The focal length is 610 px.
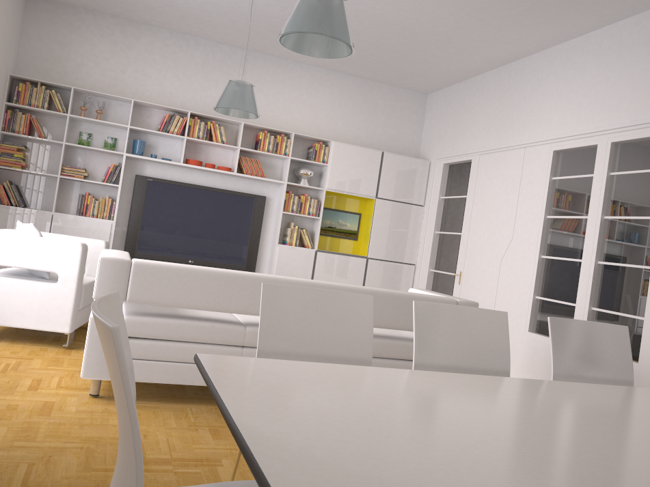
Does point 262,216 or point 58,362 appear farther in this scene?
point 262,216

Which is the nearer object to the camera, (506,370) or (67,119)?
(506,370)

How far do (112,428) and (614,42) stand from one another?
5.21m

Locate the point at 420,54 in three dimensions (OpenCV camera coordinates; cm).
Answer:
(114, -225, 716)

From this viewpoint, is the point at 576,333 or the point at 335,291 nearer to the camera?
the point at 335,291

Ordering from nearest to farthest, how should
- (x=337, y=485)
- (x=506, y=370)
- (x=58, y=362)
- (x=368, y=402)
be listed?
(x=337, y=485)
(x=368, y=402)
(x=506, y=370)
(x=58, y=362)

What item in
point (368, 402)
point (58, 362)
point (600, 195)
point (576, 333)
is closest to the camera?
point (368, 402)

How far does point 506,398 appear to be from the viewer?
1.86m

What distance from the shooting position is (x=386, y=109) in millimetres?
8651

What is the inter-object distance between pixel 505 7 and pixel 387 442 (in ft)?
17.1

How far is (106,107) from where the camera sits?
7363 mm

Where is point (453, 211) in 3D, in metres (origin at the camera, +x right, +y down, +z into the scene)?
(1.80, -0.45, 8.46)

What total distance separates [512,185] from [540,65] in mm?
1313

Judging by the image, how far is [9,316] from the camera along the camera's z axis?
4673 mm

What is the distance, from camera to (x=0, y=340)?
4.75 m

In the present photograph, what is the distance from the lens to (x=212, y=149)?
7.80 meters

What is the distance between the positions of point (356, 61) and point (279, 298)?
19.8ft

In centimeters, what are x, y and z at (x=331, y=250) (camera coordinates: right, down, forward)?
(9, 9, 838)

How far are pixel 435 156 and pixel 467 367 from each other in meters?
6.11

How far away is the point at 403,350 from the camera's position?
13.9 feet

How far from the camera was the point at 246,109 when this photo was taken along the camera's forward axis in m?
5.76

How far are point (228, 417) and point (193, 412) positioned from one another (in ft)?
8.22

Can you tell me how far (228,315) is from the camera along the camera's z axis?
13.8 feet
